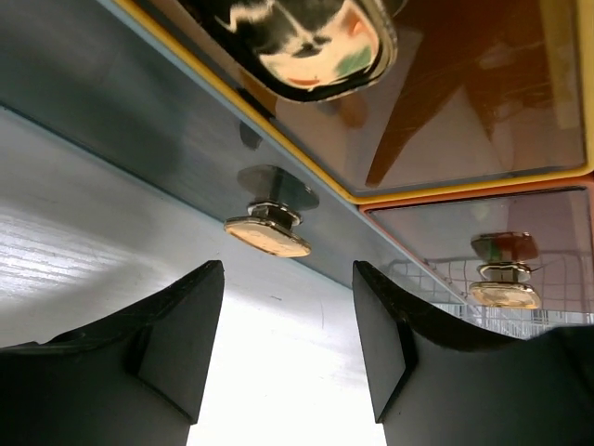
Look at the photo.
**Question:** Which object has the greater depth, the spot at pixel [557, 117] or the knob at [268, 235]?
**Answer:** The knob at [268, 235].

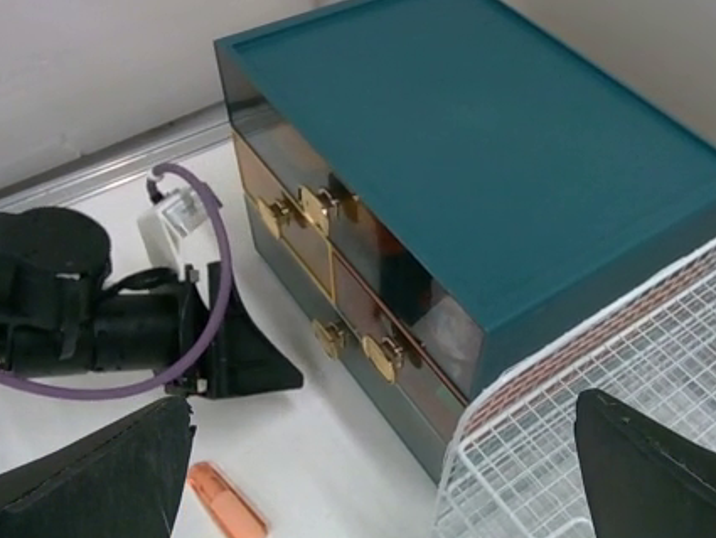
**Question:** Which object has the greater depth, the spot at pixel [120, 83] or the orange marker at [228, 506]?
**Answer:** The spot at pixel [120, 83].

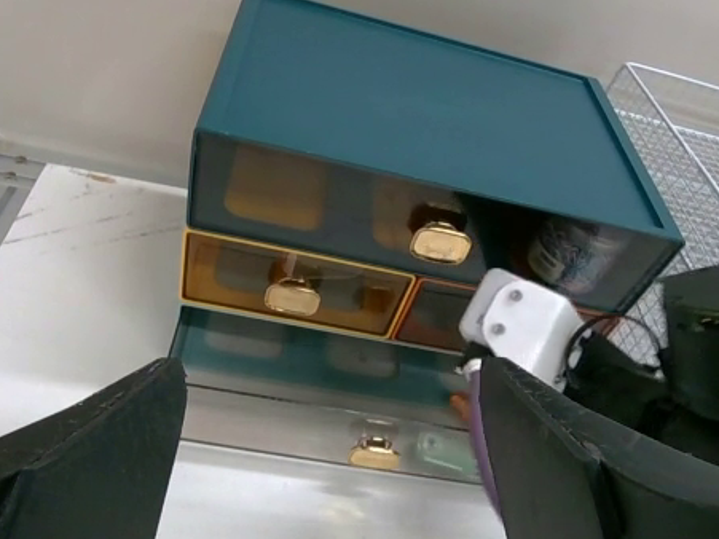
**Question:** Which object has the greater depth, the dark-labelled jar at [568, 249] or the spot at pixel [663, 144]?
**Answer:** The spot at pixel [663, 144].

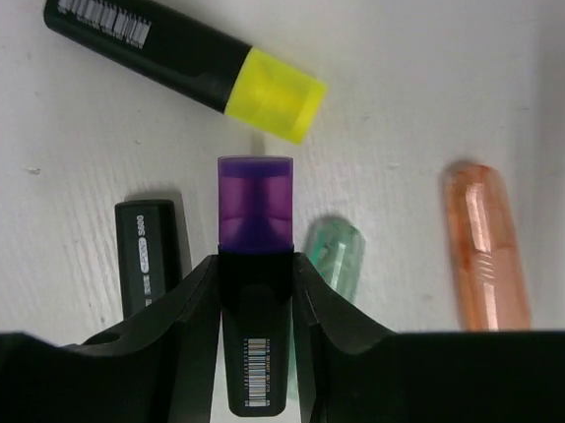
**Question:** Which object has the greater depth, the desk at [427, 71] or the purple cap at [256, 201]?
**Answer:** The desk.

